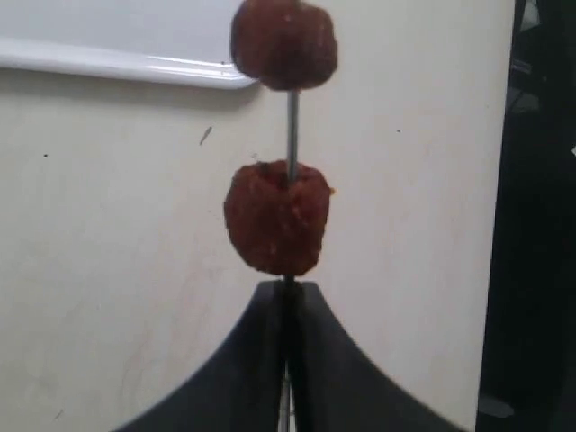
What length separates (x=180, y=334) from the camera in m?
0.243

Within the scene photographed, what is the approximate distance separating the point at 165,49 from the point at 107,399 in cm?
19.4

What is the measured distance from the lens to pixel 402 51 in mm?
322

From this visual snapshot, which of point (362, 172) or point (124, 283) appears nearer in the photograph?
point (124, 283)

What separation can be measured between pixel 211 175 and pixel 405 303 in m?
0.149

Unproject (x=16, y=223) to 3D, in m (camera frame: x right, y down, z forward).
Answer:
(-0.136, 0.014, 0.226)

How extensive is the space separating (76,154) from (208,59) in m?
0.095

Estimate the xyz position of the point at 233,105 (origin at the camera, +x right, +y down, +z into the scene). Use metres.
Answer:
(-0.032, -0.055, 0.274)

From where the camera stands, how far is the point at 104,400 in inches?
8.90

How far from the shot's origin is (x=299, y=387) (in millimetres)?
91

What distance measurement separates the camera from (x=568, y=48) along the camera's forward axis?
0.426 m

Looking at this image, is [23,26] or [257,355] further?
[23,26]

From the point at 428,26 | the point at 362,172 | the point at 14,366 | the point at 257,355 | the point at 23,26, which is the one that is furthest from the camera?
the point at 428,26

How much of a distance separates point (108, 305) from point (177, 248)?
1.78 inches

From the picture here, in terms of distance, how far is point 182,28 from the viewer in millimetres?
271

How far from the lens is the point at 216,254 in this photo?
0.839ft

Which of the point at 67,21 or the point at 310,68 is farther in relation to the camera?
the point at 67,21

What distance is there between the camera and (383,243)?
29.2 centimetres

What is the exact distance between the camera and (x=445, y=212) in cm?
31.2

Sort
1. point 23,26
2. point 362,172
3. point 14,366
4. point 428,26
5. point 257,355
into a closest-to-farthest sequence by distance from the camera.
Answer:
point 257,355
point 14,366
point 23,26
point 362,172
point 428,26

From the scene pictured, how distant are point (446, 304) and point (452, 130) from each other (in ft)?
0.407

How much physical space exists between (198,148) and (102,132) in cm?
5.3

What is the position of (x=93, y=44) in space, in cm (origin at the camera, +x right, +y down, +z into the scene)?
(-10.9, -8.5, 25.2)
